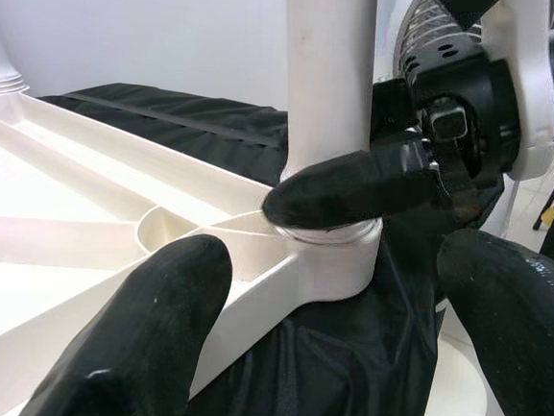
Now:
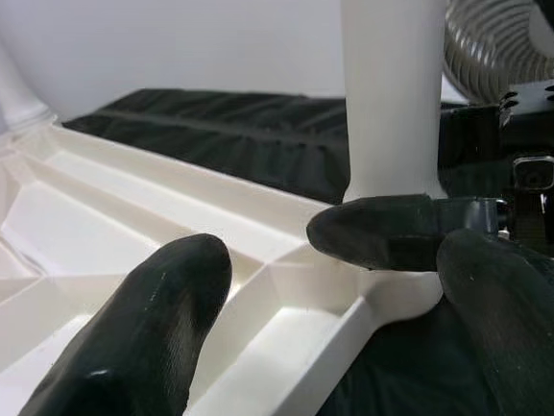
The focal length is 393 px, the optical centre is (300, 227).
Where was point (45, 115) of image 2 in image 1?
[17, 83]
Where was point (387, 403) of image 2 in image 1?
[295, 350]
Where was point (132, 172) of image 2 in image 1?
[92, 144]
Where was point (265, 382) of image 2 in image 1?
hidden
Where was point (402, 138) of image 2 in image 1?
[334, 112]
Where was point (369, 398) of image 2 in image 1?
[280, 345]
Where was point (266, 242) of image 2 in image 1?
[211, 216]
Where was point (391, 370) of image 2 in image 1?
[304, 325]
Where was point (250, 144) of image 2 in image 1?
[213, 139]
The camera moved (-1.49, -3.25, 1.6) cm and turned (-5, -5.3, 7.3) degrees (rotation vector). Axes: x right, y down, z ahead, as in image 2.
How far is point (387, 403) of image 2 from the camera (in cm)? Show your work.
Match in image 1: (295, 350)
Lens distortion: small
Without the rotation = (295, 350) rotated by (5, 5.3, -7.3) degrees = (344, 311)
Disparity in y = 311 - 403 = -92 px
Pixels from centre = 311 - 227 = 84 px
Depth = (focal length * move down - pixels from centre * move ahead) / disparity = (393 * (-3.25) - 84 * 1.6) / (-92) = (-1277.25 - 134.4) / (-92) = -1411.65 / (-92) = 15.3 cm
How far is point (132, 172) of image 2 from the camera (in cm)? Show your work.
Match in image 1: (92, 144)
Lens distortion: small
Without the rotation = (92, 144) rotated by (5, 5.3, -7.3) degrees = (122, 136)
Disparity in y = 136 - 172 = -36 px
Pixels from centre = 136 - 227 = -91 px
Depth = (focal length * move down - pixels from centre * move ahead) / disparity = (393 * (-3.25) - (-91) * 1.6) / (-36) = (-1277.25 - (-145.6)) / (-36) = -1131.65 / (-36) = 31.4 cm
